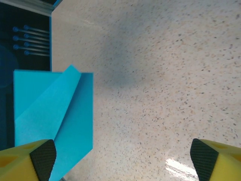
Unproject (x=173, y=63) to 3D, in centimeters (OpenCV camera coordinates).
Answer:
(8.5, -4.6, 23.7)

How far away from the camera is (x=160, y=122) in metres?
0.26

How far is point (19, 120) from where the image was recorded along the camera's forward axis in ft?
0.55

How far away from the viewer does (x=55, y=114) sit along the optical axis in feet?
0.57

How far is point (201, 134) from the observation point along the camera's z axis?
20.8 cm

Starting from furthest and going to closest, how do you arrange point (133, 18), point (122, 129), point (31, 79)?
1. point (122, 129)
2. point (133, 18)
3. point (31, 79)

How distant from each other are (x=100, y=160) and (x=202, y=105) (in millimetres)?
302

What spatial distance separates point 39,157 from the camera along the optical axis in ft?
0.25

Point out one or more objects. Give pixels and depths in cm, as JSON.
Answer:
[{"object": "sheet", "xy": [49, 120], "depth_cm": 17.3}]

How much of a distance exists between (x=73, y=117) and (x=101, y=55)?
238 millimetres

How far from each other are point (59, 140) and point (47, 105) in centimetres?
4.7

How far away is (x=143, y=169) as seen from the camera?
0.29m

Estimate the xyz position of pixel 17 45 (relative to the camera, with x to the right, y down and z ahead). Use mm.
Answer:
(-443, -198, 624)

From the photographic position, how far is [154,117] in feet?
0.87

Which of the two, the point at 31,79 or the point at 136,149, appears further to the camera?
the point at 136,149

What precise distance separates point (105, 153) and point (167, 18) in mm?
332

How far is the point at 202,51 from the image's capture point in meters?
0.20
